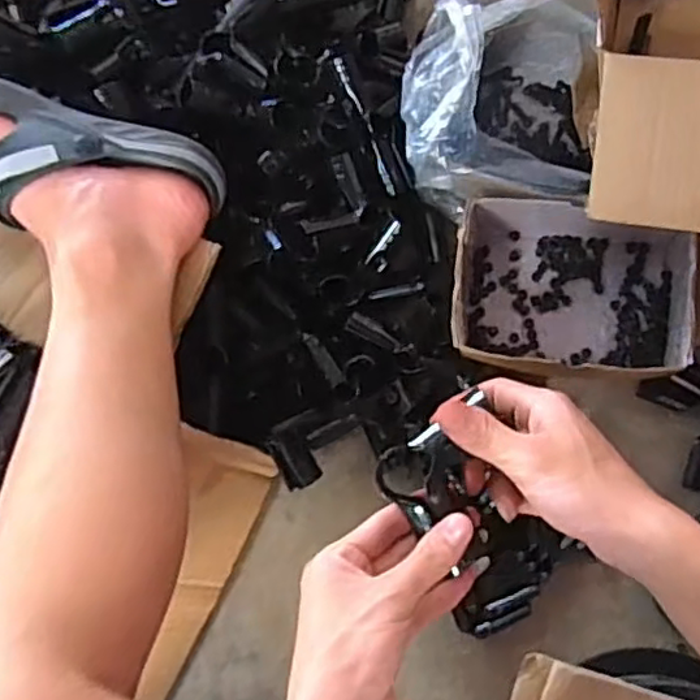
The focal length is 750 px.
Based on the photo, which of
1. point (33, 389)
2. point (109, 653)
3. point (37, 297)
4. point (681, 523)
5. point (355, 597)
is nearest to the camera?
point (681, 523)

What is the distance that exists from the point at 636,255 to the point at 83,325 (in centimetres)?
49.1

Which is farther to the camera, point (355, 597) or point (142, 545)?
point (142, 545)

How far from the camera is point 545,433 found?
16.10 inches

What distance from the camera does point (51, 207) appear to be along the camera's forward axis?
0.623 meters

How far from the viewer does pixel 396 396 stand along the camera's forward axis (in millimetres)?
716

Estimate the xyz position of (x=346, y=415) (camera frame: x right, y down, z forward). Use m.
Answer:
(0.006, 0.058, 0.708)

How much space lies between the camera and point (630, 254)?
0.709 metres

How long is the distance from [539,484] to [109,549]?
291 mm

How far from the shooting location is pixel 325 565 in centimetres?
44.5

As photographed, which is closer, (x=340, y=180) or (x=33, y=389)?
(x=33, y=389)

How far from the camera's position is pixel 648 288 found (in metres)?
0.697

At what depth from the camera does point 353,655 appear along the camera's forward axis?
390mm

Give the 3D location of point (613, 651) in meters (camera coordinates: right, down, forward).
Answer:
(0.239, 0.267, 0.651)

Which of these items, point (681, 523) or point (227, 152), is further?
point (227, 152)

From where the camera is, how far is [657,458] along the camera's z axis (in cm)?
67.6

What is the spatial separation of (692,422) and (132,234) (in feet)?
1.689

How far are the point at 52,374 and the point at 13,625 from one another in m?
0.173

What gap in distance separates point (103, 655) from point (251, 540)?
22.9 cm

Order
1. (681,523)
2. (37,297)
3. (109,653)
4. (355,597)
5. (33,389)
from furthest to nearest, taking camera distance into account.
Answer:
(37,297)
(33,389)
(109,653)
(355,597)
(681,523)

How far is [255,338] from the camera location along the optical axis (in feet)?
2.284

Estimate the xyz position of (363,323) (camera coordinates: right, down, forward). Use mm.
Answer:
(21, -27, 715)

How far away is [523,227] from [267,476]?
1.122 ft
